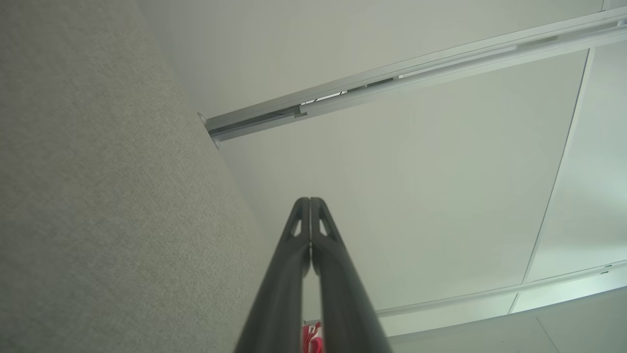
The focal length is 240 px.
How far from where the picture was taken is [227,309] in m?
0.283

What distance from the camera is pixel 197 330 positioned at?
22.4 centimetres

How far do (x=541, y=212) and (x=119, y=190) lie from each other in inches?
45.74

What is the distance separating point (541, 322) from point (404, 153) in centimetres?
108.0

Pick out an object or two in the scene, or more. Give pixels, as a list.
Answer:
- garment [312,340]

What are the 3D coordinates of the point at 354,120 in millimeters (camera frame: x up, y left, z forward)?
(187, -116, 656)

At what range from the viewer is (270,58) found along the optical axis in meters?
0.554

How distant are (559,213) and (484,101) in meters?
0.572

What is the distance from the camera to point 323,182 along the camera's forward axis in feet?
2.484

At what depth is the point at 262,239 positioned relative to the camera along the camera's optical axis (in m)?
0.497

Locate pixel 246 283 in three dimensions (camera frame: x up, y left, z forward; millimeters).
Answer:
(-137, 96, 348)

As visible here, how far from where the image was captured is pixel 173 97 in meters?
0.290

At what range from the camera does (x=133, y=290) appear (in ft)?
0.558

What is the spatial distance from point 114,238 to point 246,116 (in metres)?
0.522

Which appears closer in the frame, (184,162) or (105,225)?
(105,225)

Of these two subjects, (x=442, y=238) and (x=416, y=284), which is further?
(x=416, y=284)

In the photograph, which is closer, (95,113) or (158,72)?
(95,113)

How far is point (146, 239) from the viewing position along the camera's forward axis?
192 mm
